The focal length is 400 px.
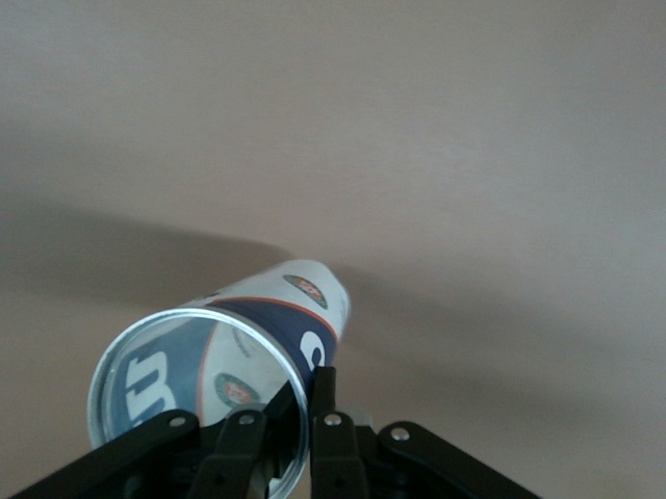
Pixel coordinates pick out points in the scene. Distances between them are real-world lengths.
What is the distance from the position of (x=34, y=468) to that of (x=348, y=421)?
42.1 cm

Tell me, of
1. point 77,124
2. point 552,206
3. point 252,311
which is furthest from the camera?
point 552,206

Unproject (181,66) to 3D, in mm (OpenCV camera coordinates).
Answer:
(-127, -154, 329)

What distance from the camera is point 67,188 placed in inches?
13.10

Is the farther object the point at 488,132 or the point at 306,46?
the point at 488,132

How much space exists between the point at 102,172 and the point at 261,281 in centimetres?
22.4

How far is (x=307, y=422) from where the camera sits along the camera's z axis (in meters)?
0.132

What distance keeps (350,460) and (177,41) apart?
0.345 m

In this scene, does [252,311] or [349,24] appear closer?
[252,311]

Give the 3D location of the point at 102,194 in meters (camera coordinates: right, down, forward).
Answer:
(-0.198, -0.050, 0.339)

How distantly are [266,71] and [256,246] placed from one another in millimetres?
154

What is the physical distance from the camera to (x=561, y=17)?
37.9cm

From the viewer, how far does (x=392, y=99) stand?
14.45 inches

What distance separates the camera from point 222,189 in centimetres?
35.7

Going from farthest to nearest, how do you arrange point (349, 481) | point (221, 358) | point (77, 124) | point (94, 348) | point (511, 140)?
point (511, 140)
point (94, 348)
point (77, 124)
point (221, 358)
point (349, 481)

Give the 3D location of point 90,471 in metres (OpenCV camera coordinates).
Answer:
(-0.057, 0.051, 0.093)

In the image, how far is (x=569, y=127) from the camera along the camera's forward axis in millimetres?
407

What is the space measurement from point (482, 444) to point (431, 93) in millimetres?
403

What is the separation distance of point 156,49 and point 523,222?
0.380 metres

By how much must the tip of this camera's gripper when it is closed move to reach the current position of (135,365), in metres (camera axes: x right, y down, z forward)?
(-0.076, -0.014, 0.008)

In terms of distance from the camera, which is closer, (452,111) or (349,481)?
(349,481)

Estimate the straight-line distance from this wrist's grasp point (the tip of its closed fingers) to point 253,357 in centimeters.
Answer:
8.0

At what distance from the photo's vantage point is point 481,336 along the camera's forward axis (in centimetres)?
44.5

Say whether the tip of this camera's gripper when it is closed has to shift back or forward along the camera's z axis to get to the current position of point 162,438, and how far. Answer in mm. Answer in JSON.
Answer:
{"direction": "back", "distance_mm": 58}

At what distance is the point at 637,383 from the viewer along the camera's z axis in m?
0.506

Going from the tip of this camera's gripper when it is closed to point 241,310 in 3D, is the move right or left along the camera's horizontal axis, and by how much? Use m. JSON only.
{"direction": "left", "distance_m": 0.025}

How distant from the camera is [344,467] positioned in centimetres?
9.1
